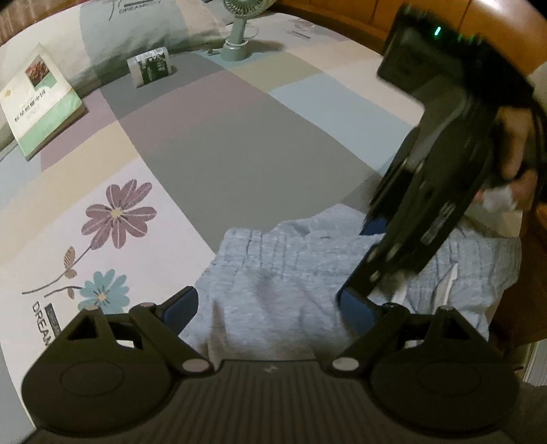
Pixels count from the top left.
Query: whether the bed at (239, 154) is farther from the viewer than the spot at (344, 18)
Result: nope
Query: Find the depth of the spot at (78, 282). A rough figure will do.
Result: 24 cm
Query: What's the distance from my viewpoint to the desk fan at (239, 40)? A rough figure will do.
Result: 45 cm
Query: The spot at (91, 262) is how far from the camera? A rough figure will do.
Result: 25 cm
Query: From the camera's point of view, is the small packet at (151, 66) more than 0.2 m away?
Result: yep
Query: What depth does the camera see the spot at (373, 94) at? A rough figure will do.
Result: 45 cm
